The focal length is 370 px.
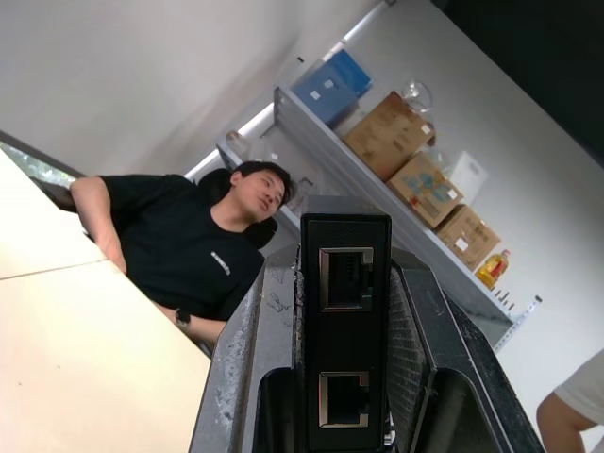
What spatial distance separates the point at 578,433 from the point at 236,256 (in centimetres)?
97.6

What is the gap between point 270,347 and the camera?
2.48 inches

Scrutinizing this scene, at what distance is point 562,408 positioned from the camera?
0.884 m

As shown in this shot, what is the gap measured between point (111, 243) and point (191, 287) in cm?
24.9

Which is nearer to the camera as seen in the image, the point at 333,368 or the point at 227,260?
the point at 333,368

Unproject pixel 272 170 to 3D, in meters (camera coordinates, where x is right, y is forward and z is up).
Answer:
(-0.089, 1.174, 0.185)

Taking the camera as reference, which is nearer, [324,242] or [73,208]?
[324,242]

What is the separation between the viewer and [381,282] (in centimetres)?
8.2

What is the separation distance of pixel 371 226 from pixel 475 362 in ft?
0.111

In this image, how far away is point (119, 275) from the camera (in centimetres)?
64.1

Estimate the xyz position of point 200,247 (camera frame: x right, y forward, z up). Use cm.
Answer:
(-28.7, 107.3, -5.4)

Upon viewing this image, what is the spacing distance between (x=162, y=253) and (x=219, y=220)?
7.56 inches

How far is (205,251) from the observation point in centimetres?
107.3

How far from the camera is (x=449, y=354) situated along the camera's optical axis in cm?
6.1

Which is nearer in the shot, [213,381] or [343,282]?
[213,381]

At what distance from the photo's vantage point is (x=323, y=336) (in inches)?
3.27

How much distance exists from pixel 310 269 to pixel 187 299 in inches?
40.32

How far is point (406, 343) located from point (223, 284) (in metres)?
1.056

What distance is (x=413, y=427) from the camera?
6.6 centimetres

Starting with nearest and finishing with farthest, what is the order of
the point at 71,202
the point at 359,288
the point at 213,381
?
the point at 213,381
the point at 359,288
the point at 71,202

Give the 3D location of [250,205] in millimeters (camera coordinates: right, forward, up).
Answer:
(-150, 1118, 71)

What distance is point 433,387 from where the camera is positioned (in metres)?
0.061

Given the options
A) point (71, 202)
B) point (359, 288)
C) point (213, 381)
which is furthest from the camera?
point (71, 202)
